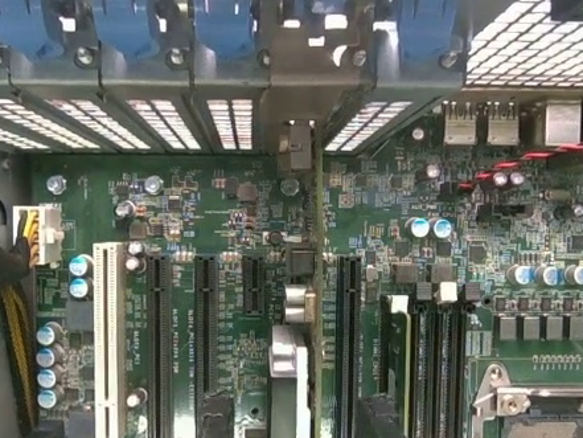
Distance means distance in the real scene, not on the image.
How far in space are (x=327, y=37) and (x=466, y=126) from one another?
4.63 inches

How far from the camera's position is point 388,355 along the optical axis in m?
0.225

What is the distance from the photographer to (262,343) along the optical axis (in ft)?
0.738

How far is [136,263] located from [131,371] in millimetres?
48

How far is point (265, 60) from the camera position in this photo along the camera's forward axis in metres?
0.119

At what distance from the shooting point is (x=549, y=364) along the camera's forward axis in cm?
23.3

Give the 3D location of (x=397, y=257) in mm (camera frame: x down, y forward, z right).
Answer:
(17, 230, 46)

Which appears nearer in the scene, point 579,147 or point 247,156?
point 579,147

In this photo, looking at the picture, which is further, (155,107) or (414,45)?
(155,107)

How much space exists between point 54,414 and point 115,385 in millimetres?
34

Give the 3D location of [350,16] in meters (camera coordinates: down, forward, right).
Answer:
(-0.045, 0.119, 0.013)

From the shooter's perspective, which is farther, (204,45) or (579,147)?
(579,147)

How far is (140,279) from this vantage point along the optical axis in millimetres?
221

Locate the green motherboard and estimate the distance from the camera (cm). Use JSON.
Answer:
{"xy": [214, 215], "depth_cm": 22.5}

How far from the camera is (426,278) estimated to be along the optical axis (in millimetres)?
230

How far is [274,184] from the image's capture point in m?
0.227

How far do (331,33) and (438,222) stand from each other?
12.7cm

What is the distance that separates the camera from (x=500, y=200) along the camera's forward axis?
23.0 cm

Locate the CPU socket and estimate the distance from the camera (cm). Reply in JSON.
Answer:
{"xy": [551, 418], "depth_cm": 23.1}
